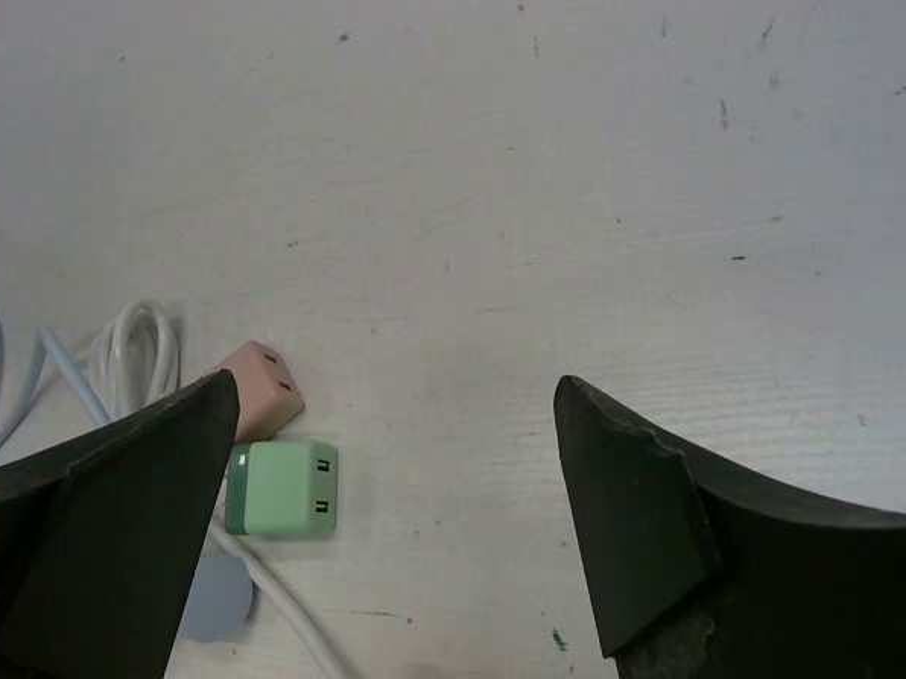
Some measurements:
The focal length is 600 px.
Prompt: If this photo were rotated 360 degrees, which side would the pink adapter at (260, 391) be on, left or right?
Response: Left.

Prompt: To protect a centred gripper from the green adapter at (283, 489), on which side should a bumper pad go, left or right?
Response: Left.

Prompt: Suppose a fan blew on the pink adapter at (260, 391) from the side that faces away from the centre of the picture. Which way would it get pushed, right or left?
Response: Right.

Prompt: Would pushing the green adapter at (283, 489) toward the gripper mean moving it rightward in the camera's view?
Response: Yes.

